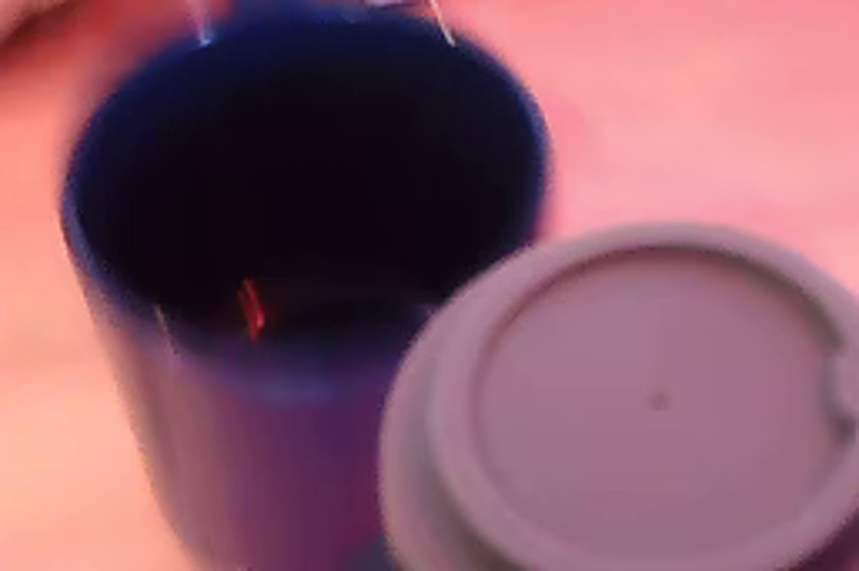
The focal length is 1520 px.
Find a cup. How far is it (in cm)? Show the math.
Position in the image: (312, 168)
Endpoints: (150, 483), (396, 13)
Size in the image = √((396 - 150)² + (483 - 13)²) = 530 px
Real size ≈ 10.0 cm
Depth = focal length · real size / size in the image = 1520 · 10.0 / 530 = 28.7 cm
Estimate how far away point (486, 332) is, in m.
0.098
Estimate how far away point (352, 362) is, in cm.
23.3
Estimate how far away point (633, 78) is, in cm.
40.0
